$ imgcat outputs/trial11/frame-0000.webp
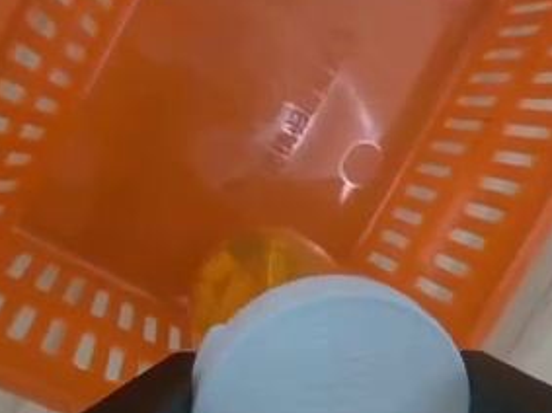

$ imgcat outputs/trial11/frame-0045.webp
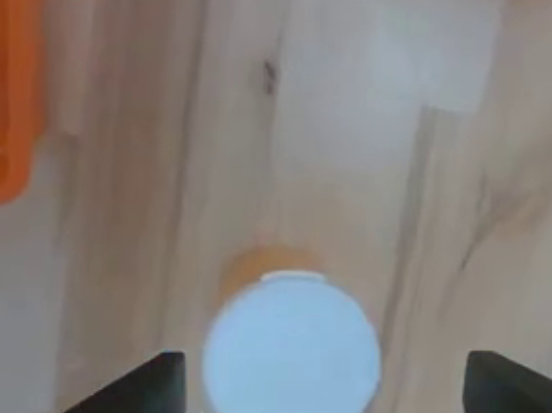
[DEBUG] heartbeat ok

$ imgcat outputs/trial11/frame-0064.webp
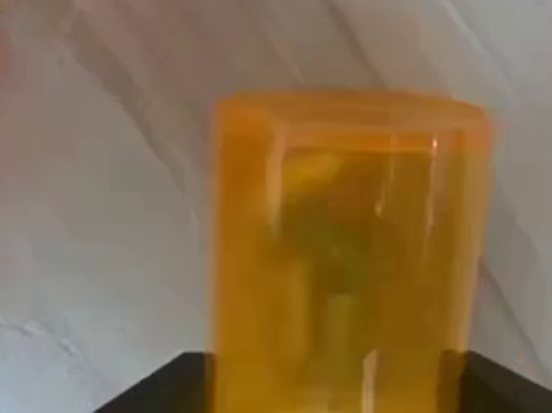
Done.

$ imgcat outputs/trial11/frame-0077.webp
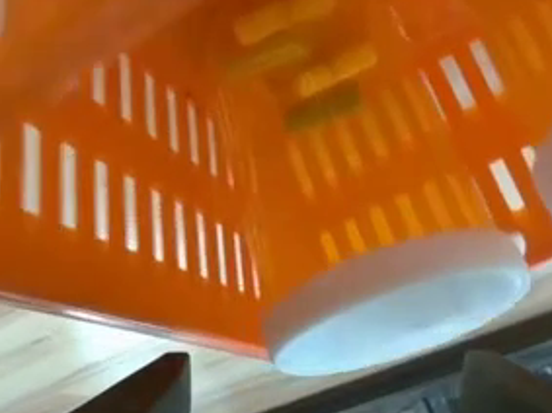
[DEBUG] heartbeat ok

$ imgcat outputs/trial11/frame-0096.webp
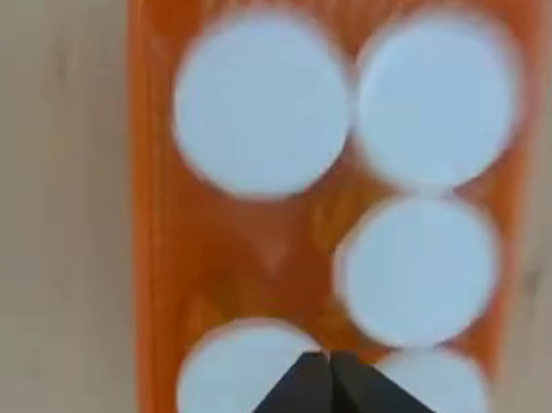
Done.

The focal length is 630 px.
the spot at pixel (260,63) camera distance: 14.7 cm
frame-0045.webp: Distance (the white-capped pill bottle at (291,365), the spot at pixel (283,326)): 1.0 cm
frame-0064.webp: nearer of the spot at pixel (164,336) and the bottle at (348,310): the bottle at (348,310)
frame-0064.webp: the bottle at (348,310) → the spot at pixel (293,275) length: 0.9 cm
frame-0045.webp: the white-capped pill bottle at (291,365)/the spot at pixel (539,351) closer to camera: the white-capped pill bottle at (291,365)
